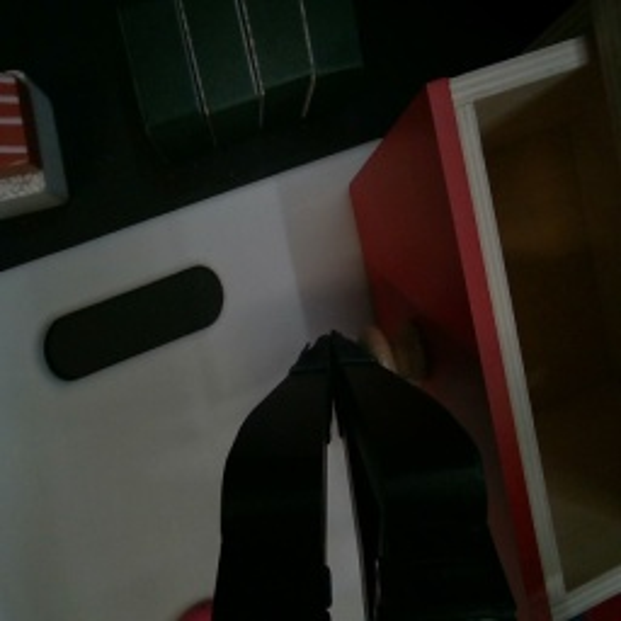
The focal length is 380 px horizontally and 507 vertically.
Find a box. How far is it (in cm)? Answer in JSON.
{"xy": [161, 64], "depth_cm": 14.7}
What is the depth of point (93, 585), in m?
0.176
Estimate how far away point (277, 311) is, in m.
0.190
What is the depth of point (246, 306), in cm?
18.7
